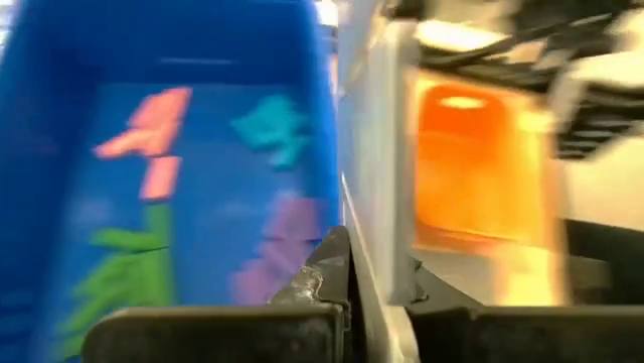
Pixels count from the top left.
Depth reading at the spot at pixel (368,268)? 8.1 centimetres.
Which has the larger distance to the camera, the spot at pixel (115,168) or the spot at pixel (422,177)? The spot at pixel (422,177).
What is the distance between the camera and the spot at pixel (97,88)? 58.3 centimetres.
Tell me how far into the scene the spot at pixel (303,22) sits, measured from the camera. 52.4 centimetres.
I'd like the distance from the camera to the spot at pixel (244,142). 58.8 centimetres.
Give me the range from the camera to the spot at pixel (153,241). 49.3 centimetres.
